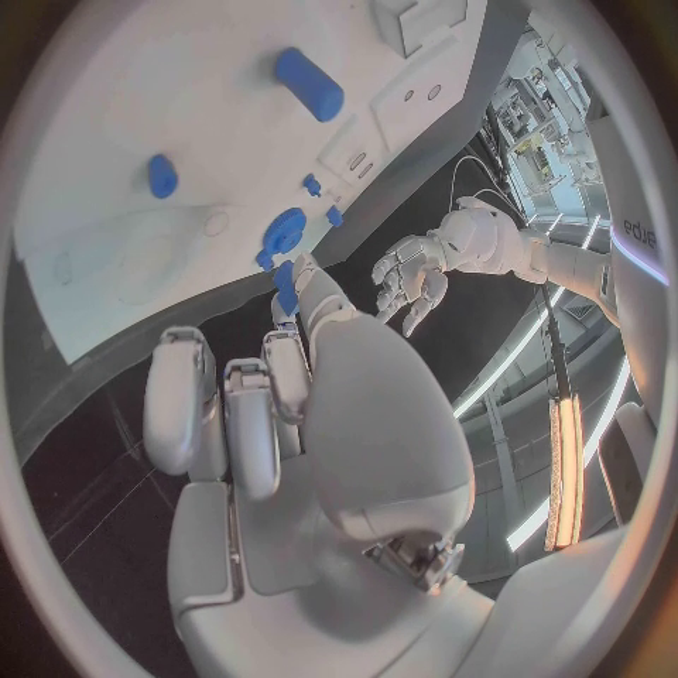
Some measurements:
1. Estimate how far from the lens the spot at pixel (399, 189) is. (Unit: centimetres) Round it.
42 centimetres.
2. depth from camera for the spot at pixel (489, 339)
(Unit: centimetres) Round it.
109 centimetres.
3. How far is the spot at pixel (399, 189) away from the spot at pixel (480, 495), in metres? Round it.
3.05 metres.
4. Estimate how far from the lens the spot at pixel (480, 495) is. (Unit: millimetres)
1774 millimetres.
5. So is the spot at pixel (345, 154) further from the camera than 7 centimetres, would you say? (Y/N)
Y.
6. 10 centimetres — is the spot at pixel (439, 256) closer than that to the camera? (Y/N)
N.
